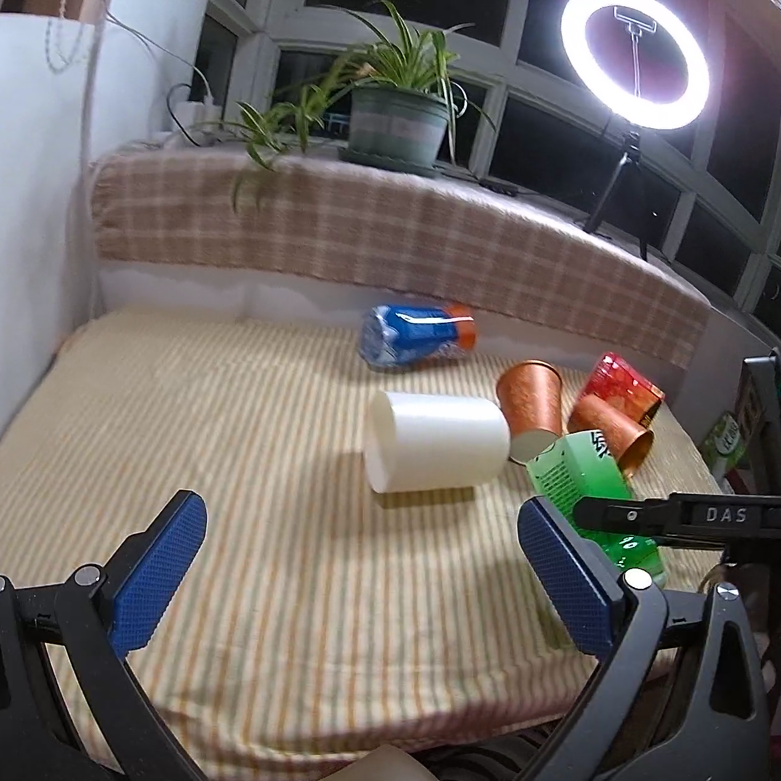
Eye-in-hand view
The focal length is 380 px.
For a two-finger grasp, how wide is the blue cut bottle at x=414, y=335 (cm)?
6.1cm or so.

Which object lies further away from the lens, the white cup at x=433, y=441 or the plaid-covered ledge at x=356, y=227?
The plaid-covered ledge, it's more distant.

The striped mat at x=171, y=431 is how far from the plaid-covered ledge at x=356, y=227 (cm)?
Roughly 28.3cm.

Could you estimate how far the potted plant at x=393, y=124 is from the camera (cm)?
Somewhere near 39.6cm.

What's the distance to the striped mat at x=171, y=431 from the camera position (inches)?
Roughly 11.3in from the viewpoint.

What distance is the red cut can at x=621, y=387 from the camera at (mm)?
I'd say 357mm.

